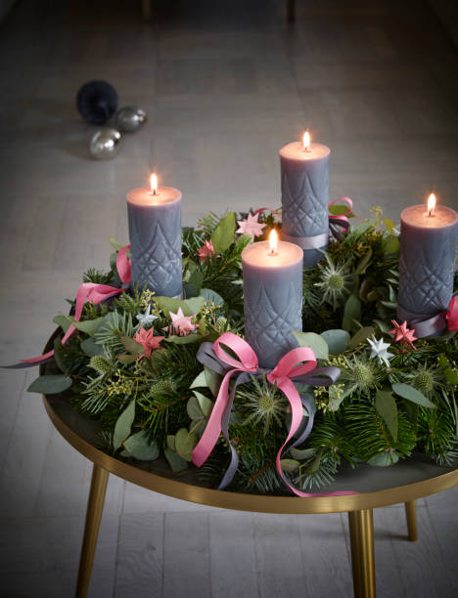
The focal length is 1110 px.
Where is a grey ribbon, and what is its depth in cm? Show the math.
Location: (247, 377)
Edge pixels: (227, 403), (337, 379)
Size in pixels = sqrt((337 - 227)**2 + (403 - 379)**2) = 113 px
Physical size ~ 12.9 cm
Distance = focal length * physical size / size in pixels = 1110 * 12.9 / 113 = 126.7 cm
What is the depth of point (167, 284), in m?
1.409
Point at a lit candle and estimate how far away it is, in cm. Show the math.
Location: (272, 297)
Edge pixels: (271, 366), (273, 231)
Size in pixels = sqrt((273 - 271)**2 + (366 - 231)**2) = 135 px
Physical size ~ 15.4 cm
Distance = focal length * physical size / size in pixels = 1110 * 15.4 / 135 = 126.6 cm
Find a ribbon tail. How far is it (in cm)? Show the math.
Location: (293, 430)
Edge pixels: (282, 379), (311, 495)
Size in pixels = sqrt((311 - 282)**2 + (495 - 379)**2) = 120 px
Physical size ~ 13.4 cm
Distance = focal length * physical size / size in pixels = 1110 * 13.4 / 120 = 124.0 cm
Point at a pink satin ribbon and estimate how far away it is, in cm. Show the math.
Location: (273, 377)
Edge pixels: (244, 340), (297, 494)
Size in pixels = sqrt((297 - 244)**2 + (494 - 340)**2) = 163 px
Physical size ~ 18.5 cm
Distance = focal length * physical size / size in pixels = 1110 * 18.5 / 163 = 126.0 cm
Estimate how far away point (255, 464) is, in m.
1.250
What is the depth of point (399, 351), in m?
1.325
